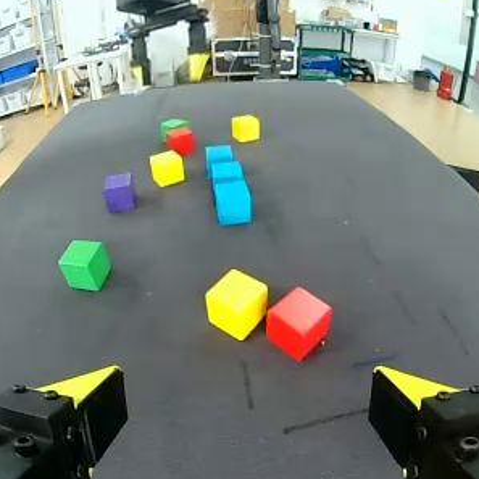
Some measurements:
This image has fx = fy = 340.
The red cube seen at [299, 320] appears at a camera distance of 203mm.
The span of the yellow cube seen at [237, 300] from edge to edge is 39mm.
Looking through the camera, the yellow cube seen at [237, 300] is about 215mm away.
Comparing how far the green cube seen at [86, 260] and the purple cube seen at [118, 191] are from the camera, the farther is the purple cube.
